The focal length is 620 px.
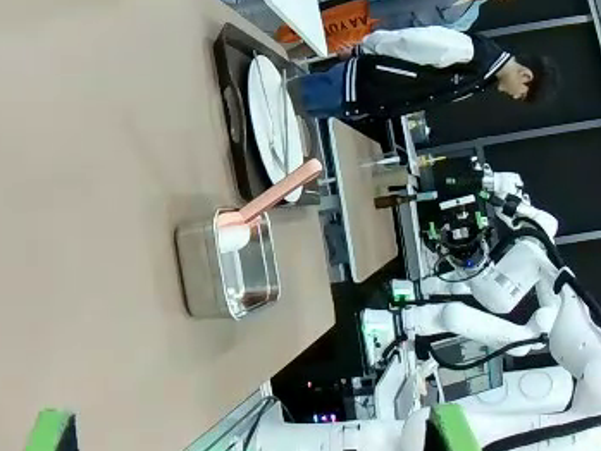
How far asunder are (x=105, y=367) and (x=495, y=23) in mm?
5041

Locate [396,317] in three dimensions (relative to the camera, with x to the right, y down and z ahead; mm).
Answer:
(356, 334, 2257)

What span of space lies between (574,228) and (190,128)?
465.7 cm

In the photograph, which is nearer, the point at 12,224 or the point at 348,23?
the point at 12,224

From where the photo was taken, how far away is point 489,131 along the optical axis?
16.119 feet

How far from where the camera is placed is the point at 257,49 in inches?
40.24

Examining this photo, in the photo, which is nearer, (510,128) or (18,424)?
(18,424)

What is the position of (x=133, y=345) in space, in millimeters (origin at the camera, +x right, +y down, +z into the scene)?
(-155, 111, 561)

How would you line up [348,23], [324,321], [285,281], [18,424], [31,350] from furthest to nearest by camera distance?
[348,23]
[324,321]
[285,281]
[31,350]
[18,424]

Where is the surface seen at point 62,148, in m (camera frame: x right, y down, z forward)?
(-0.202, -0.067, 0.507)

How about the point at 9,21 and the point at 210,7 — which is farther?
the point at 210,7

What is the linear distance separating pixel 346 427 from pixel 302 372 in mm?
1058

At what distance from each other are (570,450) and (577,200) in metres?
4.22

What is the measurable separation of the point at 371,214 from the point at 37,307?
225.0 centimetres

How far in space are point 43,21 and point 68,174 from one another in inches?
5.58

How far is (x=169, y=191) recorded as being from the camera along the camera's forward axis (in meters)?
0.68

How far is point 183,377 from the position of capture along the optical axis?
0.64 metres

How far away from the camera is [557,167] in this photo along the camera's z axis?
4.79 meters

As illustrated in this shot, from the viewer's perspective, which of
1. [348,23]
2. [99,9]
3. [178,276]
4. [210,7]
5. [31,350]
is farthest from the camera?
[348,23]

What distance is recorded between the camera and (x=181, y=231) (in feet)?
2.20

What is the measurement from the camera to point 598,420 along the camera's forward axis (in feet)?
3.18

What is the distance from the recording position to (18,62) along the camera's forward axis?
0.46 m

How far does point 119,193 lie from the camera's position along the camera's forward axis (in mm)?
585
